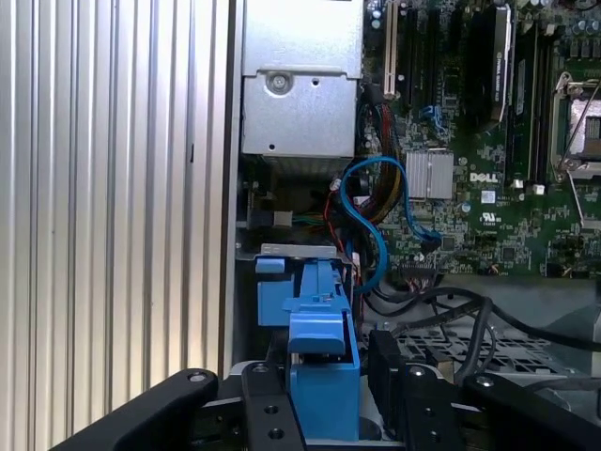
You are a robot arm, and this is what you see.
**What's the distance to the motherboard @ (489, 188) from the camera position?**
34.7 cm.

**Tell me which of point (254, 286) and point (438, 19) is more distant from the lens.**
Point (438, 19).

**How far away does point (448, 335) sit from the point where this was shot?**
35.5 cm.

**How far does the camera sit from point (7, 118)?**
37.4 cm.

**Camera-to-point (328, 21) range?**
20.3 cm.

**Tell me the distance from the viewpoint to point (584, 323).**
28.0 cm.

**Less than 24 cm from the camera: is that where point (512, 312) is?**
No.

